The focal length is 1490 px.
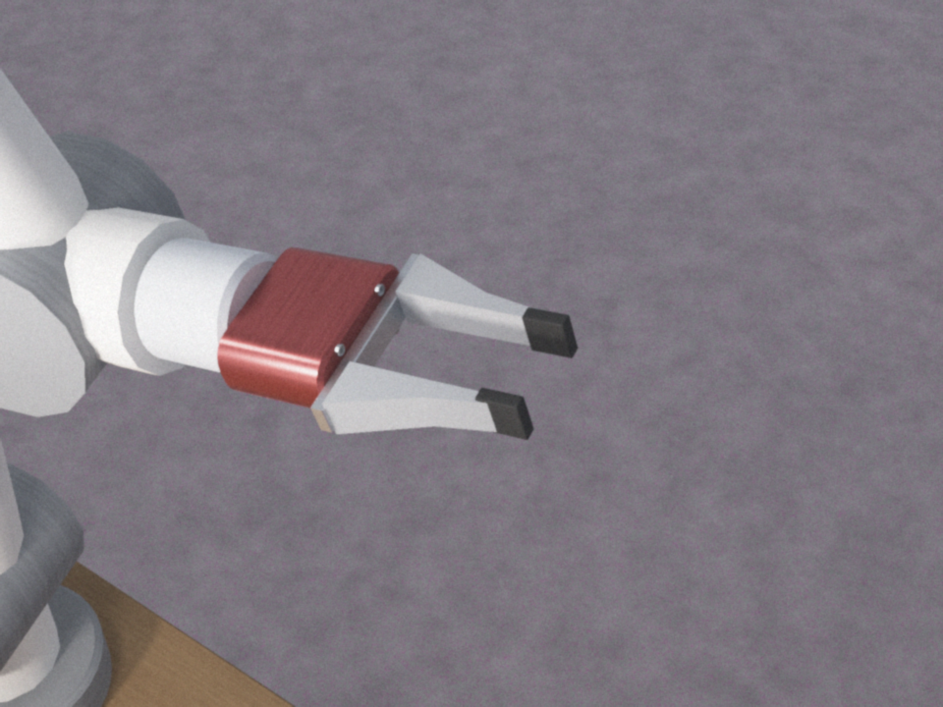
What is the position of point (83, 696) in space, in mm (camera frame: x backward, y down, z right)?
(-866, 199, -226)

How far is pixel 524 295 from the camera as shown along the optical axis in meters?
2.569

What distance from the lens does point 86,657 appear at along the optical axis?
0.879 metres

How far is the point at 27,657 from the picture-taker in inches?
33.41

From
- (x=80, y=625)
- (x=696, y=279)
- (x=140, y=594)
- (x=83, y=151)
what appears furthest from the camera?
(x=696, y=279)

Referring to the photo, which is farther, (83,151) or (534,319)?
(83,151)

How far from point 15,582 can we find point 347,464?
1491mm

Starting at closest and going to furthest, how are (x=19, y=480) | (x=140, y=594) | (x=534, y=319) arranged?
(x=534, y=319)
(x=19, y=480)
(x=140, y=594)

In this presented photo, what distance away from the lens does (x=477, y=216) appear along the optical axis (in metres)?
2.732

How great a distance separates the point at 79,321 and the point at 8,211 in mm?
54

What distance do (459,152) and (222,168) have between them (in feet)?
1.494

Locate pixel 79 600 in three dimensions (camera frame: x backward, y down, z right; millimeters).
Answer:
(-910, 151, -239)

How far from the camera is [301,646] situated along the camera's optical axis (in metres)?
2.046

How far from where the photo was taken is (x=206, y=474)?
228.4cm

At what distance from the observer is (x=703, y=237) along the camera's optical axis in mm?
2671

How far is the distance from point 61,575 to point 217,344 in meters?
0.295

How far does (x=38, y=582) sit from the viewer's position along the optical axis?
81.9cm

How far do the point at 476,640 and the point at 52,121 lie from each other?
153.7 cm

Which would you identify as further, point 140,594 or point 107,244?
point 140,594

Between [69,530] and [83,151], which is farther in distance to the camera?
[69,530]

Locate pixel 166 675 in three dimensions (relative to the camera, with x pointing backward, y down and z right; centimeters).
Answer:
(-91.0, 19.6, -18.6)

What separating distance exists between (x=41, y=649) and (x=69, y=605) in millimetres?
53

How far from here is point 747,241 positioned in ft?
8.725
